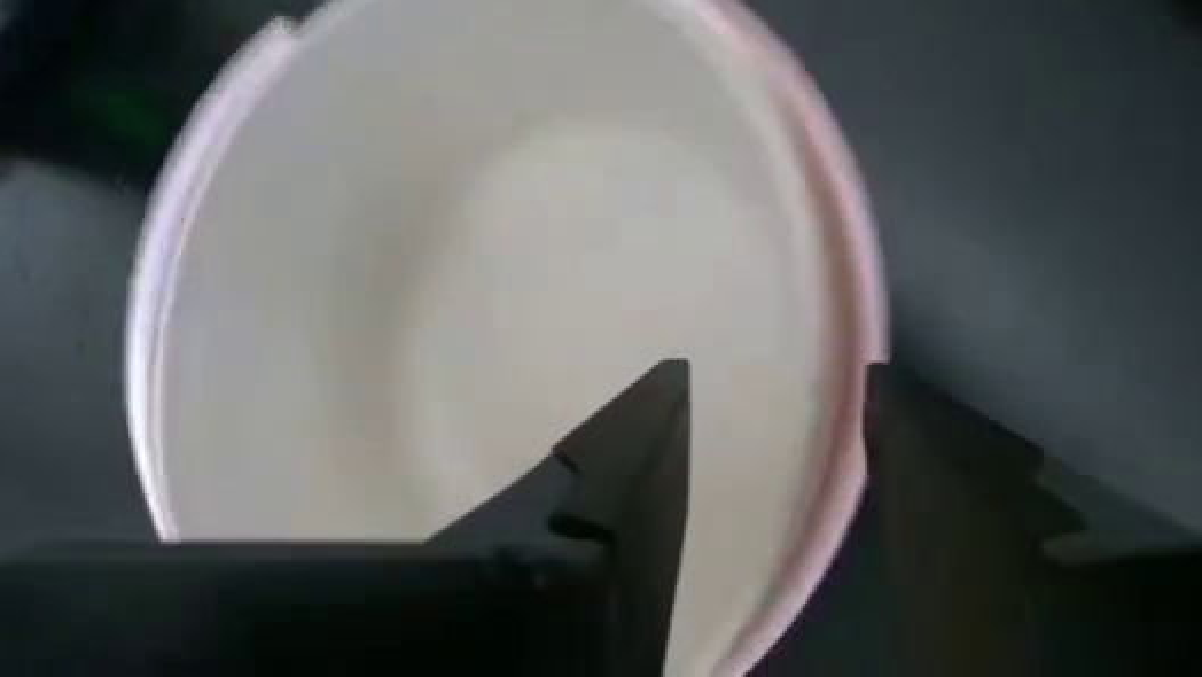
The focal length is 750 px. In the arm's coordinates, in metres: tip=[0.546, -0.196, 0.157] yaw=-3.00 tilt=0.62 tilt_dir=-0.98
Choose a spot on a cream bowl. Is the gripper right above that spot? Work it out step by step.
Cream bowl: pixel (489, 244)
Where the gripper would land: (860, 404)
Error right in the picture: about -0.099 m
Error up in the picture: about 0.045 m
Picture right, in the arm's axes = (cos(yaw), sin(yaw)) = (cos(-3.00), sin(-3.00)) = (-0.990, -0.141)
Picture up, in the arm's axes = (-sin(yaw), cos(yaw)) = (0.141, -0.990)
Move = error right * picture right + error up * picture up = -0.099 * (-0.990, -0.141) + 0.045 * (0.141, -0.990) = (0.104, -0.031) m
Goal = tip + move = (0.546, -0.196) + (0.104, -0.031) = (0.650, -0.227) m
Distance to move = sqrt(0.104^2 + (-0.031)^2) = 0.109 m
Lined up (within 0.02 m)? 0.109 >= 0.02, so no
